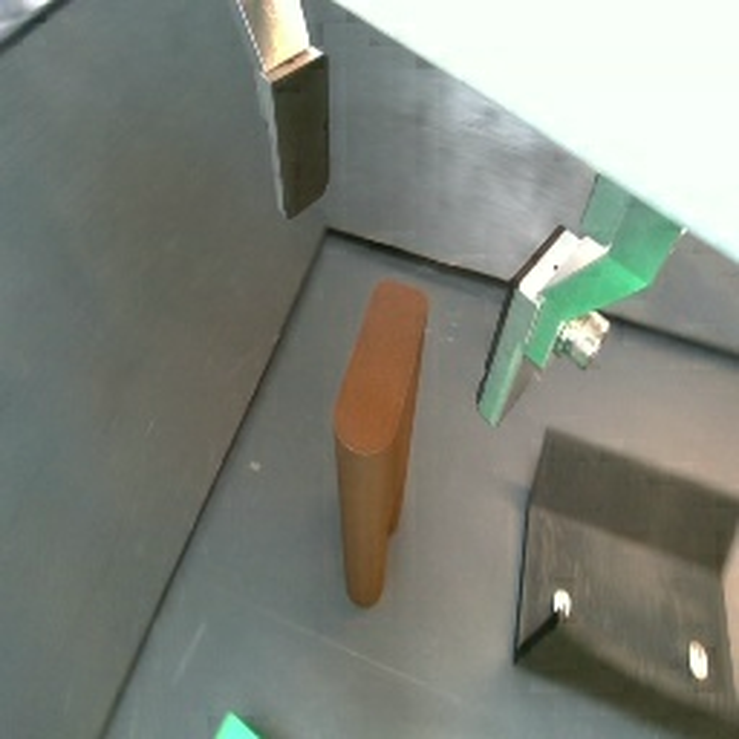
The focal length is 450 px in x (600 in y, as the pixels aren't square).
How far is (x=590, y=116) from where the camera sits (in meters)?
0.07

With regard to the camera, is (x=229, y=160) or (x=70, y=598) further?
(x=229, y=160)

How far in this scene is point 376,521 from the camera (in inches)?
7.73

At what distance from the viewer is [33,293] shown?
245 mm

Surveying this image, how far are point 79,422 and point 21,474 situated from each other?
3.3 cm

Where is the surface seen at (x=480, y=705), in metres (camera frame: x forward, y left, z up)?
(0.254, -0.068, -0.142)

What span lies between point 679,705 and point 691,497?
10.0cm

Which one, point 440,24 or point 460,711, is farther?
point 460,711

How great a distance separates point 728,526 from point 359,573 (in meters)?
0.23

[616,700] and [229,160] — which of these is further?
[229,160]

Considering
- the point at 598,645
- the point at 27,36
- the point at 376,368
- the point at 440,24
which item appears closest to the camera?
the point at 440,24

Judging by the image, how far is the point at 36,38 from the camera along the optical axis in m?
0.26

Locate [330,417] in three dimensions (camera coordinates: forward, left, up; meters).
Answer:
(0.338, 0.023, -0.025)

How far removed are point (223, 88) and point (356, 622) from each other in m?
0.31

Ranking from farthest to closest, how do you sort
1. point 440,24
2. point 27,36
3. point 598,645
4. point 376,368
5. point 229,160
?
point 229,160, point 27,36, point 598,645, point 376,368, point 440,24

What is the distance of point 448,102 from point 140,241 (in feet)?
0.86

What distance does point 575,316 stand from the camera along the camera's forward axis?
10.2cm

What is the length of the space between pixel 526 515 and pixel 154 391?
0.821ft

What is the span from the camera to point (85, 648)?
24.1 centimetres

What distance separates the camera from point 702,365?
1.181 ft

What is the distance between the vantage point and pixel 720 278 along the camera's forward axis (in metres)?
0.35

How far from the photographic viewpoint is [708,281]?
35.4 centimetres

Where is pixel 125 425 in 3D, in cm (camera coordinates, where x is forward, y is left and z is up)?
(27.0, 14.1, -2.4)
